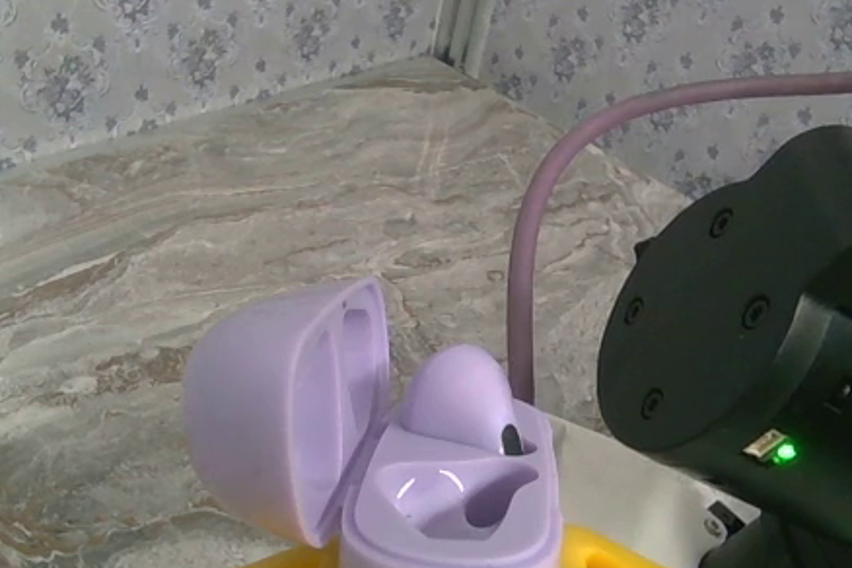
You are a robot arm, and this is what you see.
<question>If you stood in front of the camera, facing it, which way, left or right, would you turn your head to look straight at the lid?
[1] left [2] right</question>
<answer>[2]</answer>
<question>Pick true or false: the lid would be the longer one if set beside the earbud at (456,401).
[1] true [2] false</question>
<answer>[1]</answer>
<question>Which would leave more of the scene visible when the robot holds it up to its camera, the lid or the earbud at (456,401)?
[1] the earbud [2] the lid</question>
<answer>[1]</answer>
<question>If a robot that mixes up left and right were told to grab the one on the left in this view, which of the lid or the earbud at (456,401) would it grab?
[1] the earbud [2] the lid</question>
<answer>[1]</answer>
